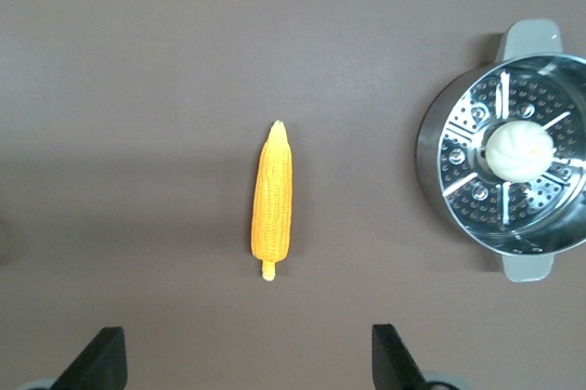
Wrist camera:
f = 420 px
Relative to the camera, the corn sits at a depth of 20.9 in.
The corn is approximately 1.8 in in width.
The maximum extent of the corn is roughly 8.4 in.
